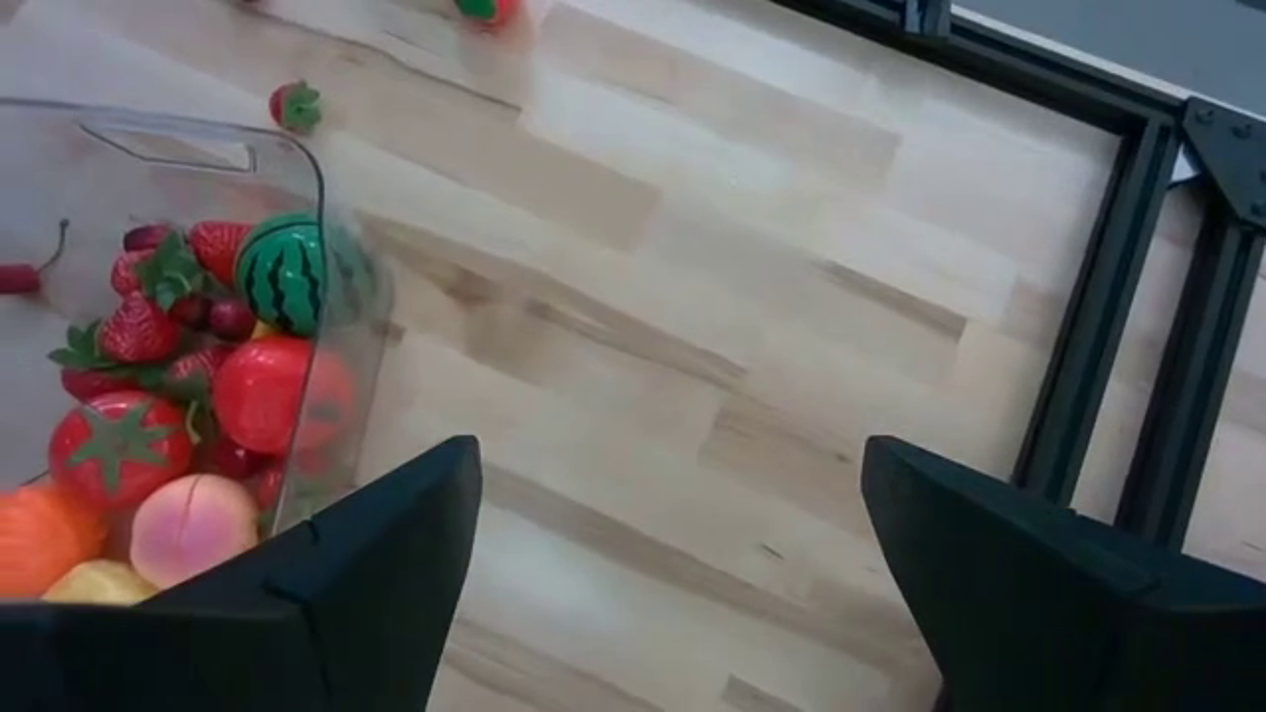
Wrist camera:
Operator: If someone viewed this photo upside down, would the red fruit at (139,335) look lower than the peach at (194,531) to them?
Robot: Yes
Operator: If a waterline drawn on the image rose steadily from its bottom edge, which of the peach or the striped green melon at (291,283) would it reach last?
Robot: The striped green melon
